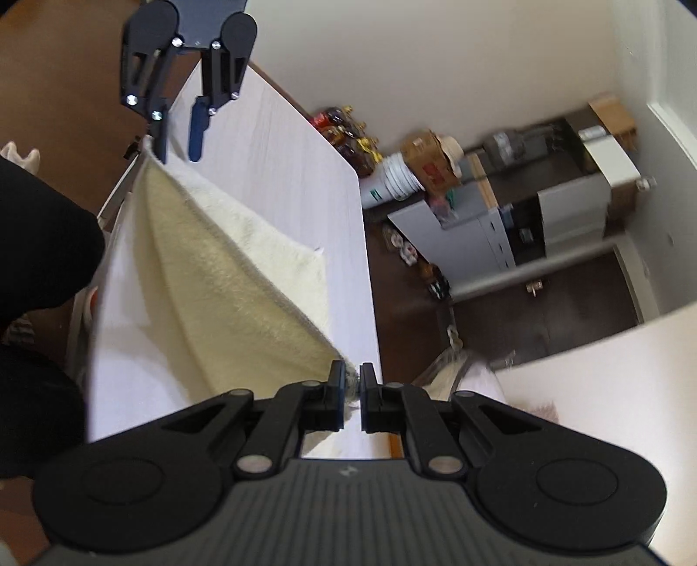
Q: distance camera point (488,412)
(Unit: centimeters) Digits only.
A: 7.4
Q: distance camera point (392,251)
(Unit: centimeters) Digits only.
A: 259.4
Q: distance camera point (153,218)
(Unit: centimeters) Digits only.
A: 20.5
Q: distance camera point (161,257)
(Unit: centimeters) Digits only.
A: 19.5
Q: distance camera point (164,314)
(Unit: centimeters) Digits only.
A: 17.9
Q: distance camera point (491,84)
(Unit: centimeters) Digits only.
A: 161.6
